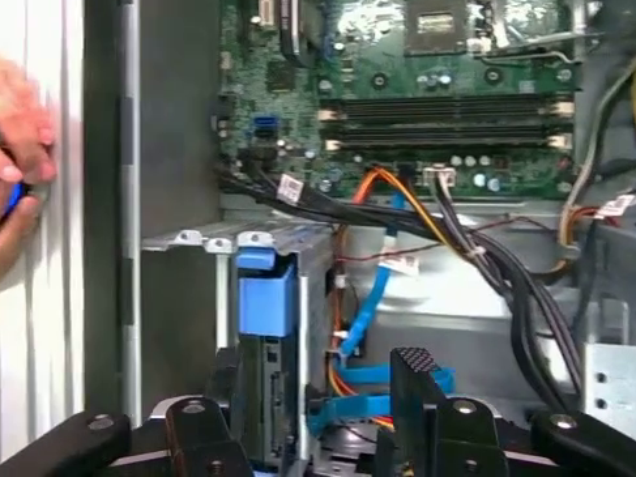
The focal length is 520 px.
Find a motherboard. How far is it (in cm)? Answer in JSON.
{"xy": [402, 7], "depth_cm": 35.9}
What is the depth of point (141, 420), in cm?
24.8
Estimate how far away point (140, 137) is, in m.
0.249
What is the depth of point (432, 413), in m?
0.115
